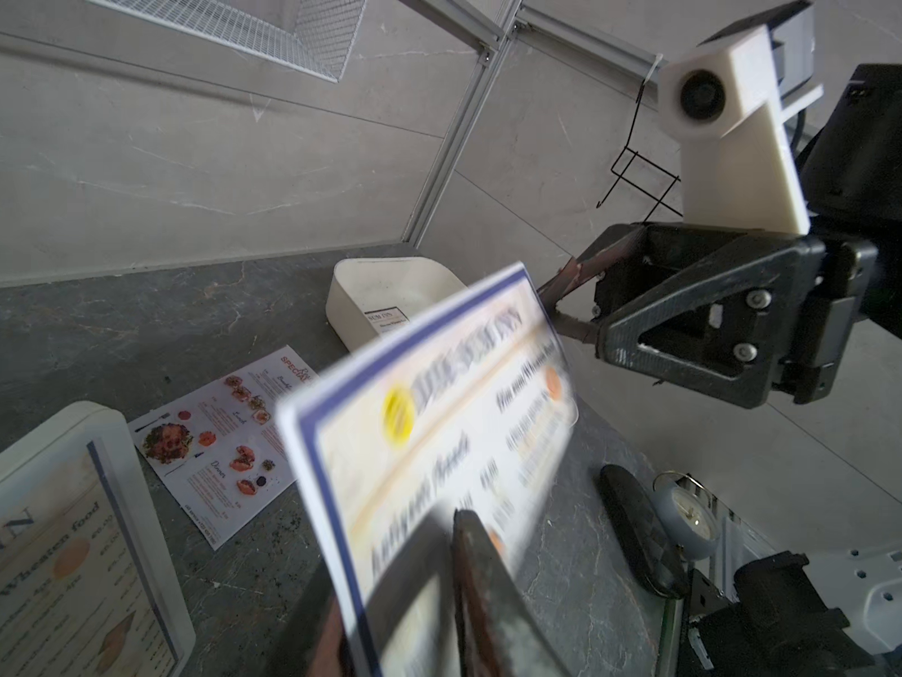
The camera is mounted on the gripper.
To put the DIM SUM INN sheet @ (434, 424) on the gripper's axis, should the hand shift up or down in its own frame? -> Up
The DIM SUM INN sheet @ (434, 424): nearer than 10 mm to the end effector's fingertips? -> No
